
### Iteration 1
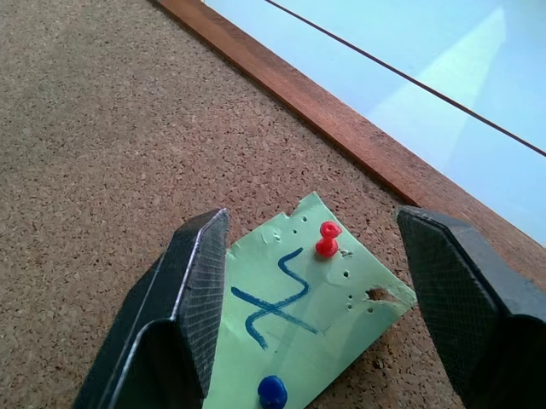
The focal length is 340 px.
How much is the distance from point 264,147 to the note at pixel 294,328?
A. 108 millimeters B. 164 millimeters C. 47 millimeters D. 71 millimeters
D.

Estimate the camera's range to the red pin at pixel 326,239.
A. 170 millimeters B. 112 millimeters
B.


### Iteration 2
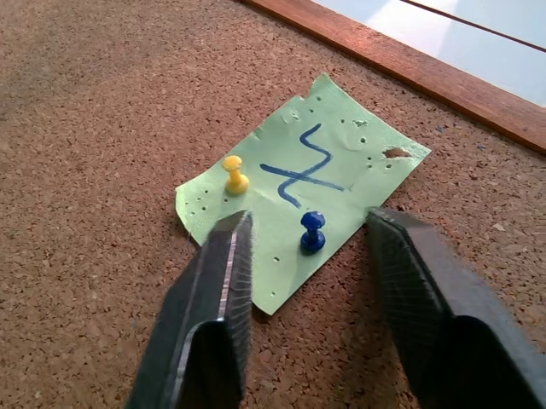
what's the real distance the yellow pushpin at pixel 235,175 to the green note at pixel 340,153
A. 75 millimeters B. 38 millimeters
B.

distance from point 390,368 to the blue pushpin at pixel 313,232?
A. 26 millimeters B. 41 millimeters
B.

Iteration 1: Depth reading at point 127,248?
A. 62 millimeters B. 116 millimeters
B.


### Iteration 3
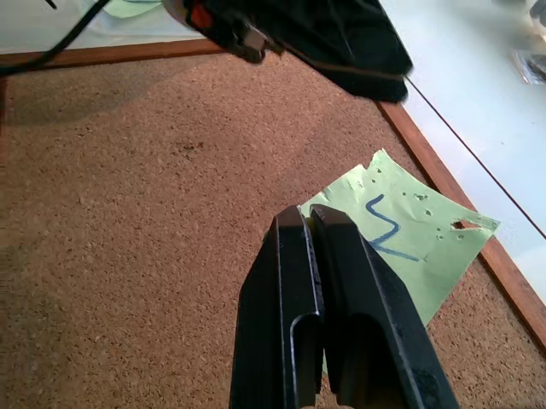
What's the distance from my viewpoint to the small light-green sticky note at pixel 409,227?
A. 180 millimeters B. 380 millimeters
A.

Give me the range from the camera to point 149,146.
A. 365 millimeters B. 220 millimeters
B.

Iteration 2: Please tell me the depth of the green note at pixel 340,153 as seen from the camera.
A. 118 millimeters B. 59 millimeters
A.


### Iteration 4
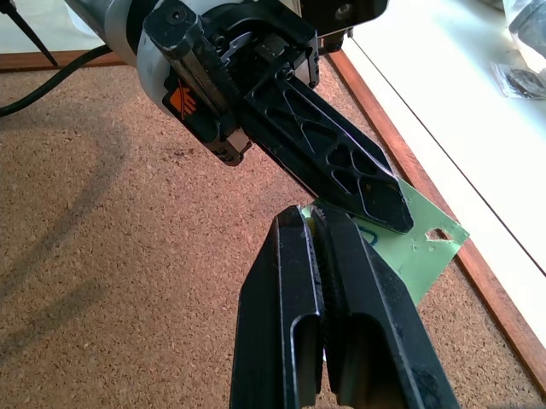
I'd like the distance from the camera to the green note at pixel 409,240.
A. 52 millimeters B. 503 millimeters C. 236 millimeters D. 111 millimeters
D.

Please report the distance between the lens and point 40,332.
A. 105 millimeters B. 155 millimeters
B.

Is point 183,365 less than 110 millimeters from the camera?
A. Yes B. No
B.

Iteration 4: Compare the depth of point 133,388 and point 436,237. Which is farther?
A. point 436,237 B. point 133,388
B.

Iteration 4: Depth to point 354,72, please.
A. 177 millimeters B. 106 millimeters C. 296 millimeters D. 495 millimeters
C.

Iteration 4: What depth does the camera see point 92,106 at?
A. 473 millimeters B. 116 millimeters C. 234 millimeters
C.

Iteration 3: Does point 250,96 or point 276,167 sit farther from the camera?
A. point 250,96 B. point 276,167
A.

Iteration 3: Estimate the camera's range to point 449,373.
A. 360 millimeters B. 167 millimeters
B.

